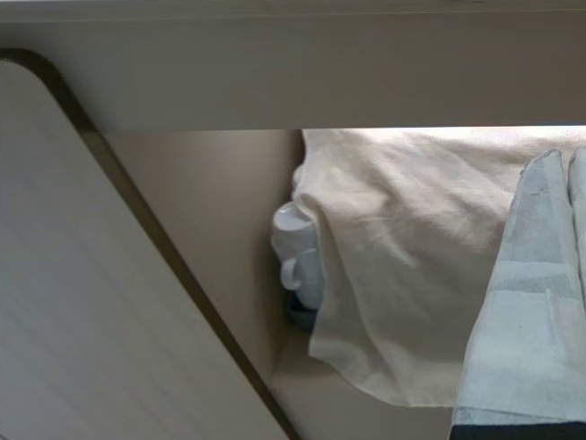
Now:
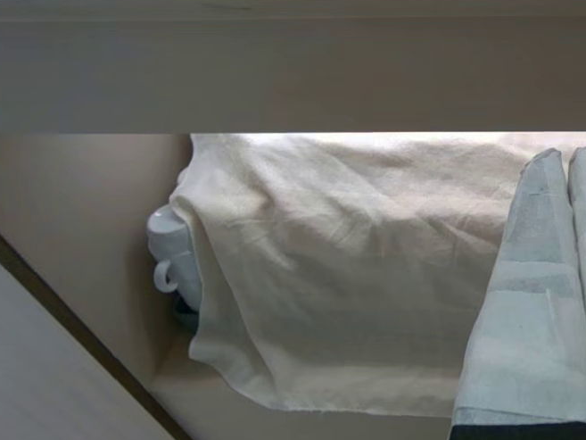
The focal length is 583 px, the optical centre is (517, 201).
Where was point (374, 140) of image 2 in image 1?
[493, 137]
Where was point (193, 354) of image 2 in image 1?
[312, 352]
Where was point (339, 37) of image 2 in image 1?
[564, 30]
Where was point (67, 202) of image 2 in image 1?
[211, 199]
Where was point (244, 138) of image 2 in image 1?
[364, 136]
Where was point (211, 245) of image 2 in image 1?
[336, 243]
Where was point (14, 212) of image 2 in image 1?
[174, 210]
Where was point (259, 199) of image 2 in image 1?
[381, 196]
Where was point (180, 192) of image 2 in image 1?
[303, 190]
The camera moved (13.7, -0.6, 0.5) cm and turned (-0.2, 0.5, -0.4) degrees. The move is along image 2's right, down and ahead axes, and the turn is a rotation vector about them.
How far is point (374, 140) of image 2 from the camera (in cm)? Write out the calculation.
Match in image 1: (493, 137)
Lens distortion: small
Without the rotation = (493, 137) rotated by (0.2, -0.5, 0.4) degrees = (488, 135)
Parallax in x = 488 - 374 = 114 px
Pixels from centre = 488 - 517 = -29 px
Depth = (focal length · move right - pixels from centre · move ahead) / parallax = (583 · 13.7 - (-29) · 0.5) / 114 = (7987.1 - (-14.5)) / 114 = 8001.6 / 114 = 70.2 cm
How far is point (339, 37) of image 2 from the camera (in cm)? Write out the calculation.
Match in image 1: (564, 30)
Lens distortion: small
Without the rotation = (564, 30) rotated by (0.2, -0.5, 0.4) degrees = (560, 28)
Parallax in x = 560 - 339 = 221 px
Pixels from centre = 560 - 517 = 43 px
Depth = (focal length · move right - pixels from centre · move ahead) / parallax = (583 · 13.7 - 43 · 0.5) / 221 = (7987.1 - 21.5) / 221 = 7965.6 / 221 = 36.0 cm
